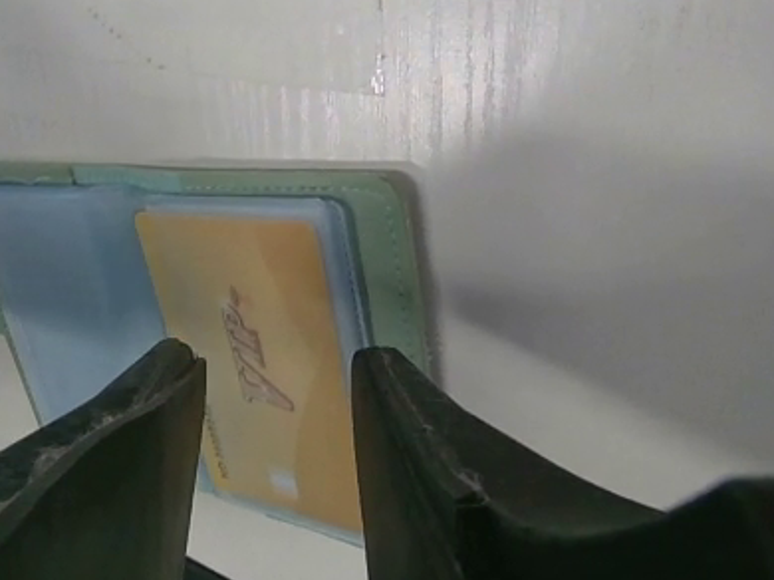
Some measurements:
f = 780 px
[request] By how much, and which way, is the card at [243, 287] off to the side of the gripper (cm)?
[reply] 0.9 cm to the left
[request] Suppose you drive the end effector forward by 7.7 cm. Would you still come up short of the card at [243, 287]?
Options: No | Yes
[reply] No
